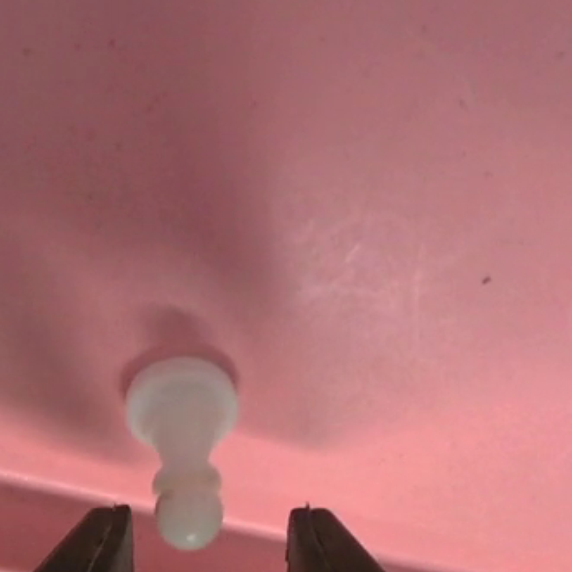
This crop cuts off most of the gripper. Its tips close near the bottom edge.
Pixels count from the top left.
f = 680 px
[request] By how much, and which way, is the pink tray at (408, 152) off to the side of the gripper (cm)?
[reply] right 2.2 cm
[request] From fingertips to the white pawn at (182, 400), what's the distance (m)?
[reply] 0.023 m
